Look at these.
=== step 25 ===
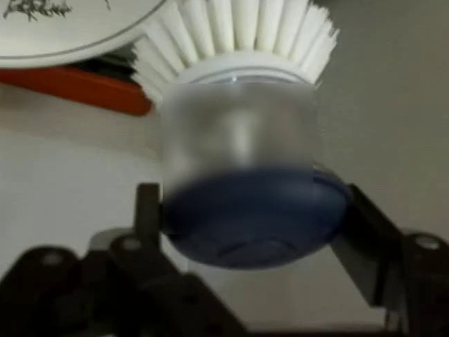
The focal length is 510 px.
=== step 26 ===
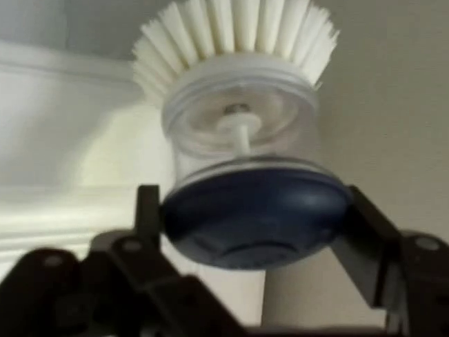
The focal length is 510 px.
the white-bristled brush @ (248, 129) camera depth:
156 mm
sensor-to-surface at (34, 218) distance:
188 mm
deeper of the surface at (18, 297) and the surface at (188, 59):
The surface at (188, 59)
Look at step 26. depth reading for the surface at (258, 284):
294 mm
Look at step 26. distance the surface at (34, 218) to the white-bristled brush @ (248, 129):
92 mm
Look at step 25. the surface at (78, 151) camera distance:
513 mm
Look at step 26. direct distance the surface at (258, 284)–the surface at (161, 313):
209 mm
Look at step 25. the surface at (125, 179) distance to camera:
535 mm
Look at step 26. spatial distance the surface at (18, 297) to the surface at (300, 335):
55 mm
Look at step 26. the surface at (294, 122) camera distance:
159 mm
